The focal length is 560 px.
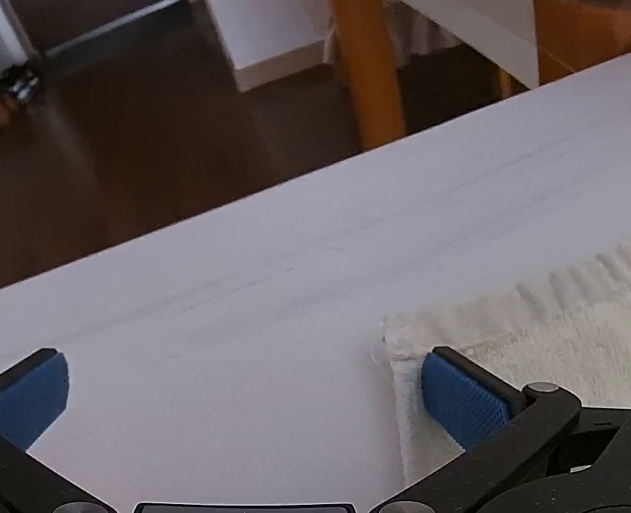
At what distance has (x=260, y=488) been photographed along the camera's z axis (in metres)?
0.15

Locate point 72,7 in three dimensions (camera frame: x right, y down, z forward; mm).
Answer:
(-1380, -1443, 2760)

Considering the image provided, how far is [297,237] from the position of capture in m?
0.23

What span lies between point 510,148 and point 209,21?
252.1 cm

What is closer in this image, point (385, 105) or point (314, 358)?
point (314, 358)

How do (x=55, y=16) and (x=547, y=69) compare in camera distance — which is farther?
(x=55, y=16)

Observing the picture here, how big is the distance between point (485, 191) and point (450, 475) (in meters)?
0.16

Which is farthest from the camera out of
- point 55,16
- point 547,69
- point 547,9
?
point 55,16

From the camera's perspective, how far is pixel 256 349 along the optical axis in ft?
0.62

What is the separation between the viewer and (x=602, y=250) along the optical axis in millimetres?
180

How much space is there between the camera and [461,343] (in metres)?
0.17

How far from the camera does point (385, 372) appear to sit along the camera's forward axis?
171 millimetres

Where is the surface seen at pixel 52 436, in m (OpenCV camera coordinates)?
(-0.093, 0.067, 0.179)

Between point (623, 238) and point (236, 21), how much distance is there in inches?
66.72

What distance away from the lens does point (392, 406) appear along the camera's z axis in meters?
0.16

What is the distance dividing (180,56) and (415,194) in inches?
90.18

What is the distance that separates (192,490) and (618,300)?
146mm

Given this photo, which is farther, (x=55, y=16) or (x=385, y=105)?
(x=55, y=16)

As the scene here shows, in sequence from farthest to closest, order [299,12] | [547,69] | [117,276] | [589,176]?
1. [299,12]
2. [547,69]
3. [117,276]
4. [589,176]

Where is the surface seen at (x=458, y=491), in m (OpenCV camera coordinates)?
(0.020, 0.032, 0.069)

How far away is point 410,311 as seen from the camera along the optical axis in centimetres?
18.5

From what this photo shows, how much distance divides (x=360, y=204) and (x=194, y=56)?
7.153 feet

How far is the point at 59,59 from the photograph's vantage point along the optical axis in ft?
9.17
